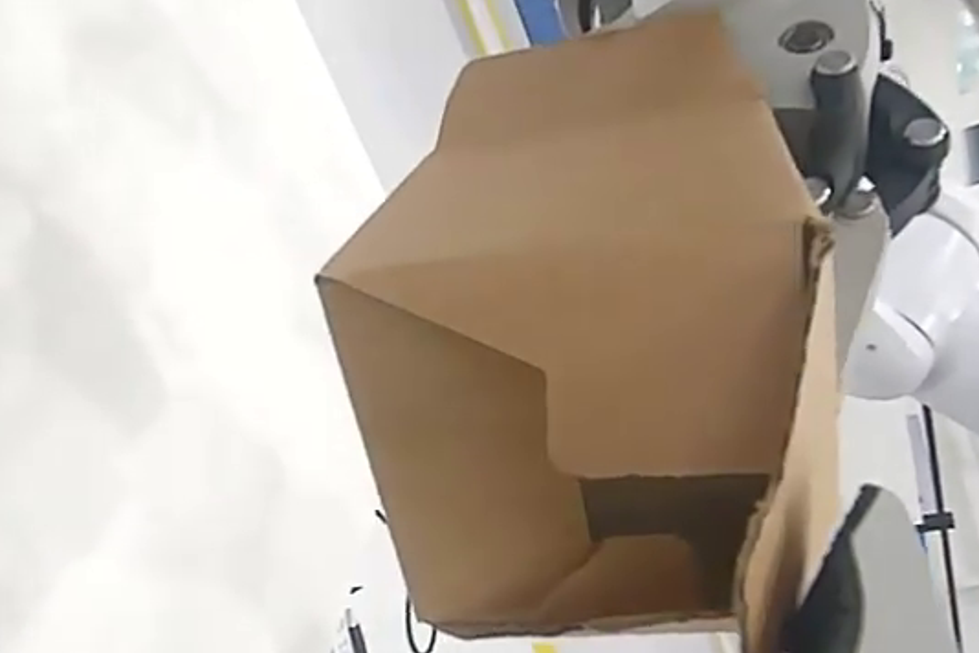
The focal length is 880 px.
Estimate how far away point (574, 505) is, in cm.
16.1
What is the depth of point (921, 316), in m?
0.436
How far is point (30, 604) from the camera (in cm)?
34.8
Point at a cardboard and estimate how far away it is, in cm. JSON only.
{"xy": [585, 318], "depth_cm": 13.5}
